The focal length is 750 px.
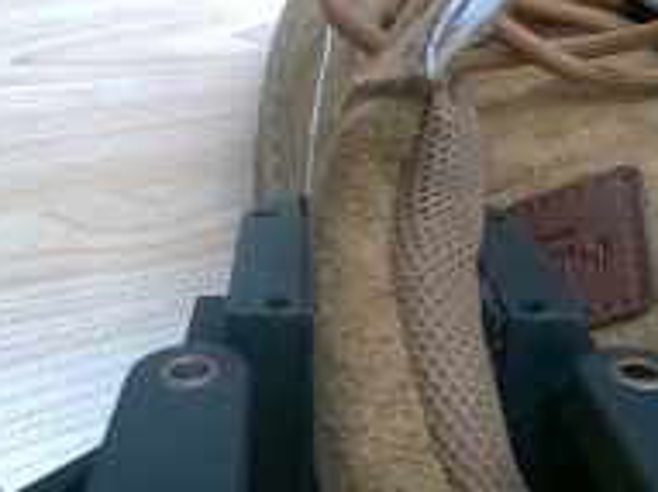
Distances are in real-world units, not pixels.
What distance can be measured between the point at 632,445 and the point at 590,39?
111 mm

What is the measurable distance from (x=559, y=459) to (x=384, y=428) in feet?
0.06

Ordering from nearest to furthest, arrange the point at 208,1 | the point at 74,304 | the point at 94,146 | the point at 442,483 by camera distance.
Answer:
the point at 442,483 → the point at 74,304 → the point at 94,146 → the point at 208,1

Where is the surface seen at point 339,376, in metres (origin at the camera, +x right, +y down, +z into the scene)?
(0.001, 0.014, 0.081)

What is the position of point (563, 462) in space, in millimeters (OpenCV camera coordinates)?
(25, 23, 77)

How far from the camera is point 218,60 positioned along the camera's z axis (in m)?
0.26

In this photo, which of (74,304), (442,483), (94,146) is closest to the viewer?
(442,483)

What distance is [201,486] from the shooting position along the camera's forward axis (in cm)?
6.0

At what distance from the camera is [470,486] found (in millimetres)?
73

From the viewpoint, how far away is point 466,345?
0.264 feet

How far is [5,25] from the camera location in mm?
258

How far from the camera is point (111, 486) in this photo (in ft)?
0.20

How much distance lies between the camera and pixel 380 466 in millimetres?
75

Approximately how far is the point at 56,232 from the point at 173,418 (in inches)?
6.66

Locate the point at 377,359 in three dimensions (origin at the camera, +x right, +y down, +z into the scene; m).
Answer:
(0.005, 0.012, 0.081)

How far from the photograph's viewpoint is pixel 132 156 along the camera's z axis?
237 millimetres

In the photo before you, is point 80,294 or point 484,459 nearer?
point 484,459

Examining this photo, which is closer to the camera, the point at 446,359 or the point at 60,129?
the point at 446,359

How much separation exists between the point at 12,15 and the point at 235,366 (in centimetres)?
22.9

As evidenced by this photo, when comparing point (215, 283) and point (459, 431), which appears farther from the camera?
point (215, 283)

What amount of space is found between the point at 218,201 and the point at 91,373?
2.54 inches

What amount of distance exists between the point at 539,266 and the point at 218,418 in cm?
4.4

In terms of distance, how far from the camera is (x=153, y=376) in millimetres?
74
